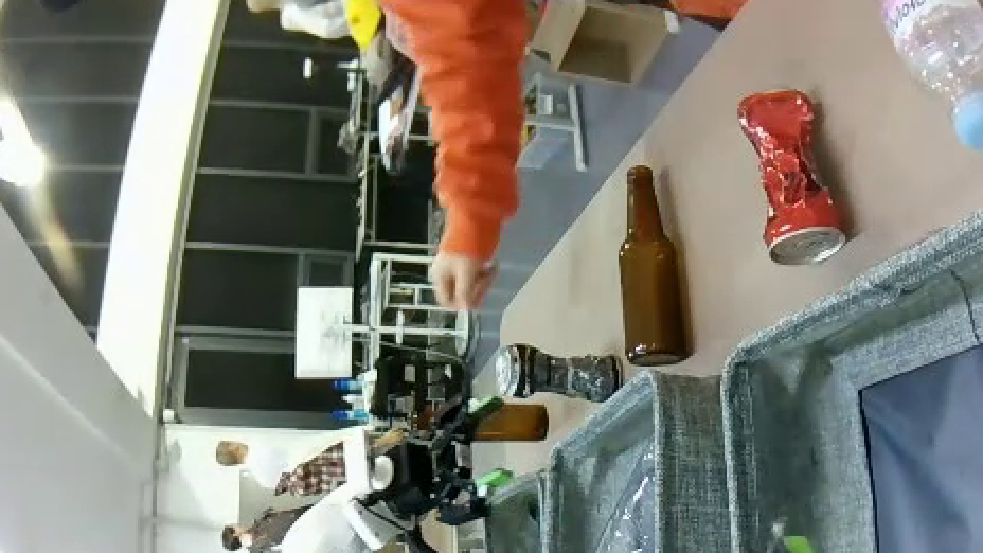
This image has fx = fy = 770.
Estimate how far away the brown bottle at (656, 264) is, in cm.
71.4
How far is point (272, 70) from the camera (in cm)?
608.9
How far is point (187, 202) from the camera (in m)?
5.64
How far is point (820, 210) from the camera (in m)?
0.46
